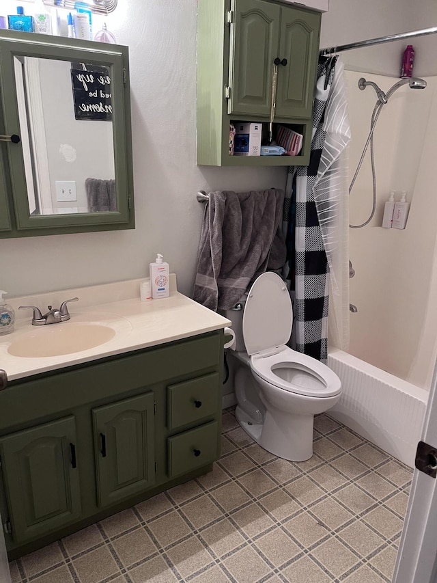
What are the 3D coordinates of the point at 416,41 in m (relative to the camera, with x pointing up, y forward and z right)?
(1.42, 2.64, 1.13)

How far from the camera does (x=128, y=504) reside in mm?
1965

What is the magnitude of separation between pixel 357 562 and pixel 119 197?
1.70m

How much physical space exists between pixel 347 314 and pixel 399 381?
0.45 metres

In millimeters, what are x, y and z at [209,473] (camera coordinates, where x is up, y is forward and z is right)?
(-863, 2195, -44)

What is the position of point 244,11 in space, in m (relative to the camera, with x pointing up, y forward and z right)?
(1.12, 1.86, 0.10)

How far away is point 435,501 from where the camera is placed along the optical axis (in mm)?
940

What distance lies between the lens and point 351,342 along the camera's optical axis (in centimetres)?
305

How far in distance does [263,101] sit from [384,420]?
1662 millimetres

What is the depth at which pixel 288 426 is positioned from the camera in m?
2.26

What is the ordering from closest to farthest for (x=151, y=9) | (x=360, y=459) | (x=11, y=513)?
(x=11, y=513)
(x=151, y=9)
(x=360, y=459)

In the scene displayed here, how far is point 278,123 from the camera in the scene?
7.27 ft

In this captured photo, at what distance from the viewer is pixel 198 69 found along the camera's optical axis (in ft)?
6.76

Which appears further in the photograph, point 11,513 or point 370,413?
point 370,413

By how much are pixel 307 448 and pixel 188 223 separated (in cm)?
126

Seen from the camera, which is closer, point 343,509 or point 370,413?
point 343,509

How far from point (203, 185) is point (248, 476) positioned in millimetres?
1408

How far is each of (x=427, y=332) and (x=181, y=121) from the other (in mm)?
1950

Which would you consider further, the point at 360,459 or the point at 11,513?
the point at 360,459

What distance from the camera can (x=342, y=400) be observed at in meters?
2.59

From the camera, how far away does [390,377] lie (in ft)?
7.82

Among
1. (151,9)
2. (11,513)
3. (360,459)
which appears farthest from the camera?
(360,459)

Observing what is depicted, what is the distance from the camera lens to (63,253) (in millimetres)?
1968
